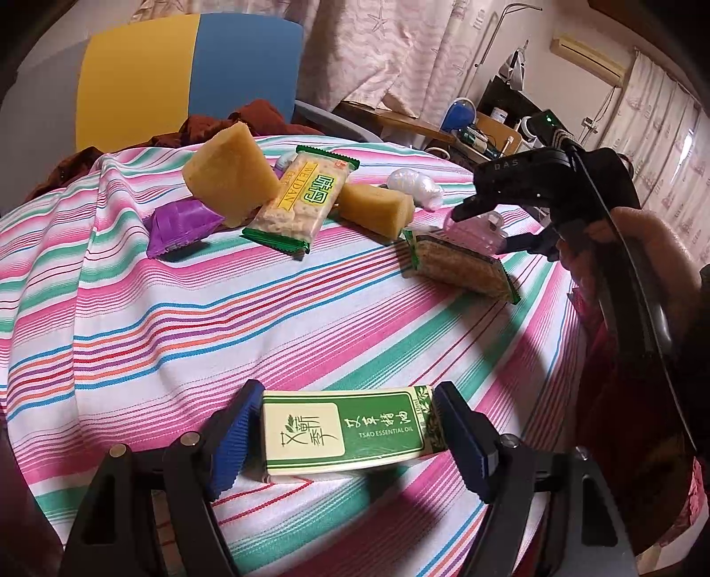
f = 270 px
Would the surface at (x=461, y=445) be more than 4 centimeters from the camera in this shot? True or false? true
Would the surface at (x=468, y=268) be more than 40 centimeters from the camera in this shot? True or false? false
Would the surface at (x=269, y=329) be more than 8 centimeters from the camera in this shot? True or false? true
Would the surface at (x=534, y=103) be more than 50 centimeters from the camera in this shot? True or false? true
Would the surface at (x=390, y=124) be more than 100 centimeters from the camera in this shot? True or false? false
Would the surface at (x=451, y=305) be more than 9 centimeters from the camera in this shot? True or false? true
